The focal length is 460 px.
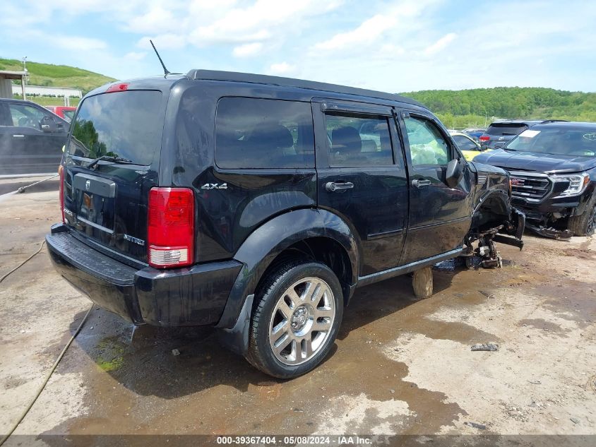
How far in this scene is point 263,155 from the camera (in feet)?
9.37

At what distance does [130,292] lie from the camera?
8.35 ft

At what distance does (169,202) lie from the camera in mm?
2486

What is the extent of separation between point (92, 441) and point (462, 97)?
74.9 m

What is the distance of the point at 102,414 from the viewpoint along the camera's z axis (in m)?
2.75

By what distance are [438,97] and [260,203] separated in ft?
236

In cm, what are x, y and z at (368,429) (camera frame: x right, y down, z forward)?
(41, 120, 265)

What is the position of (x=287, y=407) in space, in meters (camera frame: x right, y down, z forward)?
(-0.06, 1.15, 2.85)

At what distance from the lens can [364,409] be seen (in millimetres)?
2838

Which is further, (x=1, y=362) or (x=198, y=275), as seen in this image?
(x=1, y=362)

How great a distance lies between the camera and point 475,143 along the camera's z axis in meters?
10.4

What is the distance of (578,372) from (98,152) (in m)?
3.77

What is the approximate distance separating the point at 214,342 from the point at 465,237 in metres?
3.42

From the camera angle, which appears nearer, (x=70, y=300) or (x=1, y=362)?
(x=1, y=362)

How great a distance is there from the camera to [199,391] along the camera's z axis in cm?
300

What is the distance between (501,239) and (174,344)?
13.5ft

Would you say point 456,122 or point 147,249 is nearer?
point 147,249

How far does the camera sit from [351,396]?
2975mm

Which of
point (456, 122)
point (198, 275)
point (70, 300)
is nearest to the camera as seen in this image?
point (198, 275)

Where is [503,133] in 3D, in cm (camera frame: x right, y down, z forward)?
(724, -316, 1602)

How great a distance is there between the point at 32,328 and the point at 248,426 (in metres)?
2.24

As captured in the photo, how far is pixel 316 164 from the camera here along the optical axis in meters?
3.12

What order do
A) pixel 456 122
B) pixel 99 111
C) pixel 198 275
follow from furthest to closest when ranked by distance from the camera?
pixel 456 122 > pixel 99 111 > pixel 198 275
